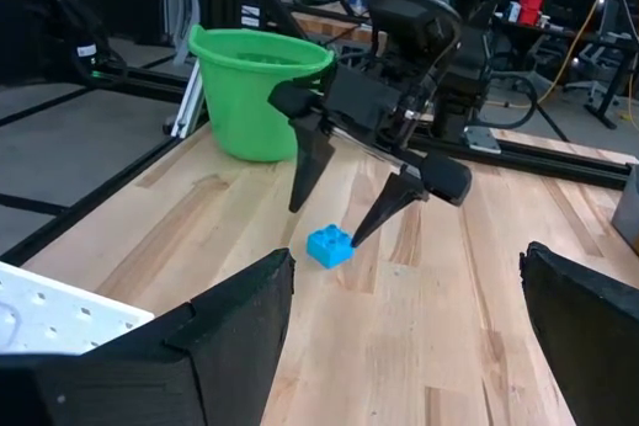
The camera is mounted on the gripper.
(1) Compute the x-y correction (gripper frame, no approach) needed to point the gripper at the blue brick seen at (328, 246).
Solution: 5.5 cm to the left; 11.0 cm down.
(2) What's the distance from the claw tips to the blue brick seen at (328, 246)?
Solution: 25.9 cm.
